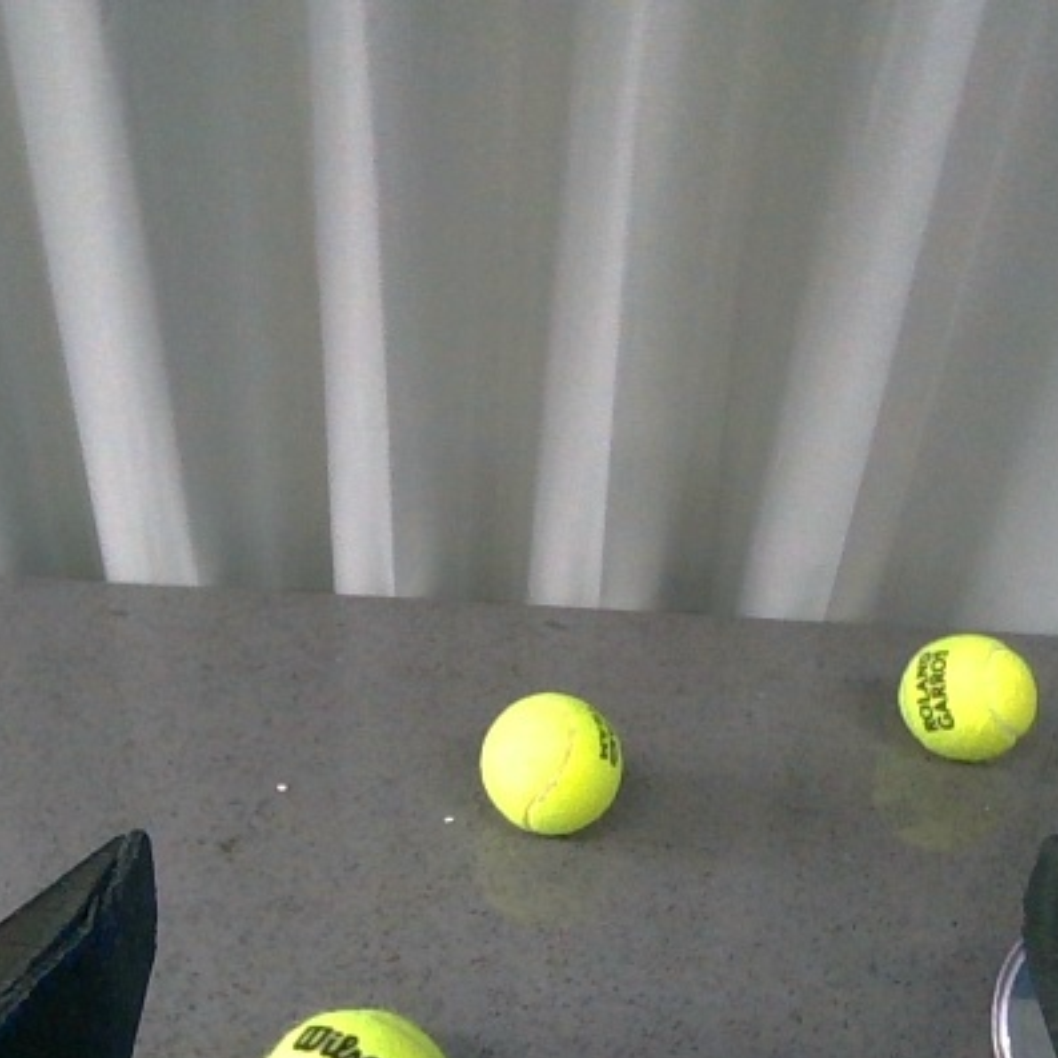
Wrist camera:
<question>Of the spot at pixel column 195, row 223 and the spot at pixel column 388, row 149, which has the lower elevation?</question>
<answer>spot at pixel column 195, row 223</answer>
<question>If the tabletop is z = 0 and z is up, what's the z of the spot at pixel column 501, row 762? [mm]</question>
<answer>42</answer>
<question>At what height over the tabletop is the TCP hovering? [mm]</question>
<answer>270</answer>
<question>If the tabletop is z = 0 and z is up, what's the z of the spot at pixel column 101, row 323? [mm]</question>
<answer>174</answer>
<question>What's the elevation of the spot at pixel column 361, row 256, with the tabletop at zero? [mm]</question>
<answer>220</answer>
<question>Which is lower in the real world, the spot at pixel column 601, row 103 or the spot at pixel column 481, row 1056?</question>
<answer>spot at pixel column 481, row 1056</answer>
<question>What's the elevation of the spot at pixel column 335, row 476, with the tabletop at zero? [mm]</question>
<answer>82</answer>
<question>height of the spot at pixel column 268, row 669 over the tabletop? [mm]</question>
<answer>0</answer>
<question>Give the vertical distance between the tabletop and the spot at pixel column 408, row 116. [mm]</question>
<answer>292</answer>
